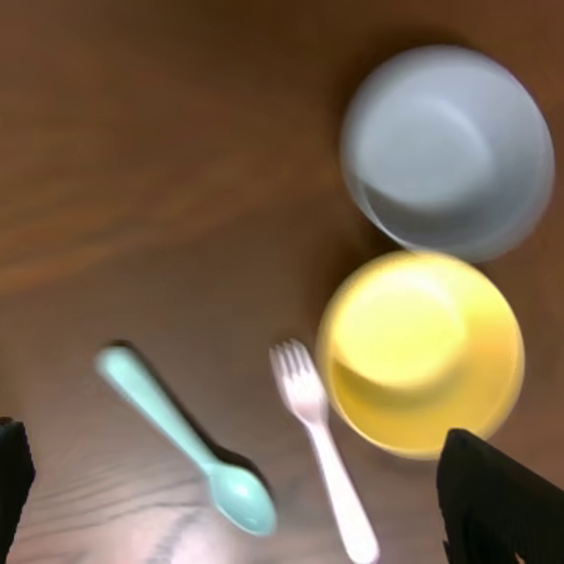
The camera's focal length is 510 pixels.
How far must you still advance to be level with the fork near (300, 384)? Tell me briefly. Roughly 0.211 meters.
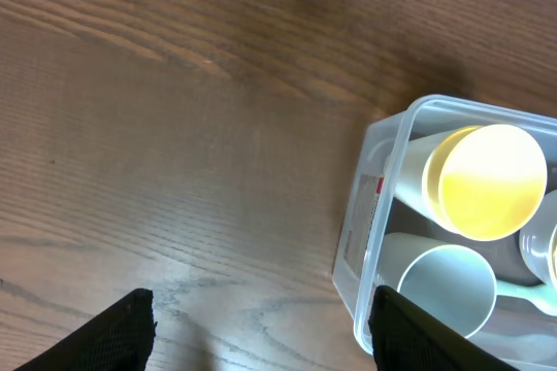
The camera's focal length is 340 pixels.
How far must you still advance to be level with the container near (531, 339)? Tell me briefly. Roughly 0.176 meters.
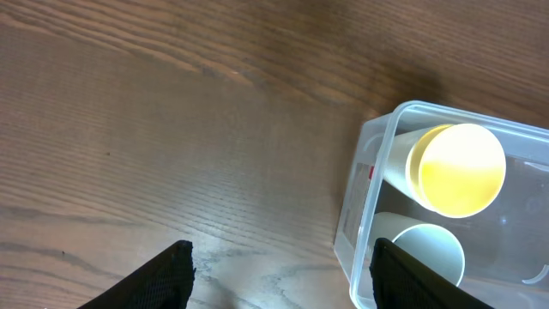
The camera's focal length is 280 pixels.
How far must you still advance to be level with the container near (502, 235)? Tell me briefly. Roughly 0.198 meters.
